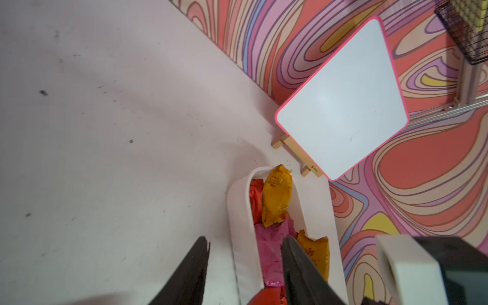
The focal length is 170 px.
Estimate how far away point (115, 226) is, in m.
0.186
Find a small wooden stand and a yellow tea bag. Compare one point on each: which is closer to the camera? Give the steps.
Small wooden stand: pixel (285, 139), depth ≈ 42.4 cm
Yellow tea bag: pixel (277, 191), depth ≈ 31.6 cm
Comparison: 31.6 < 42.4
Closer: yellow tea bag
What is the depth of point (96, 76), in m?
0.214
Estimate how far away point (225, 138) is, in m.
0.347
